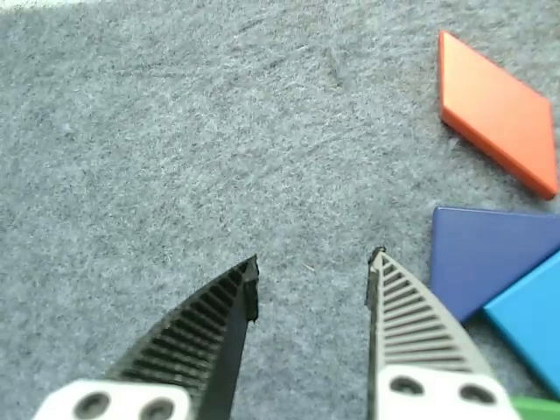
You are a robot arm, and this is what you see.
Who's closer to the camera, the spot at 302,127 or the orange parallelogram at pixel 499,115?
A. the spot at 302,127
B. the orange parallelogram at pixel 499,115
B.

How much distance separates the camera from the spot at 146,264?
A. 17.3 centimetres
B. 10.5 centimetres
A.

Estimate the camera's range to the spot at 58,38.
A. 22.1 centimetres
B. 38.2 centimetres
A.

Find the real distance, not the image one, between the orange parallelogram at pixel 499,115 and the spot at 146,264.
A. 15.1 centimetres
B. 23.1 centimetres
A.

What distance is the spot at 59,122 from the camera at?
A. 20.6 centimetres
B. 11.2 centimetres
A.

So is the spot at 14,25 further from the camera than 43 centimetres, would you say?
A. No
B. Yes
A.

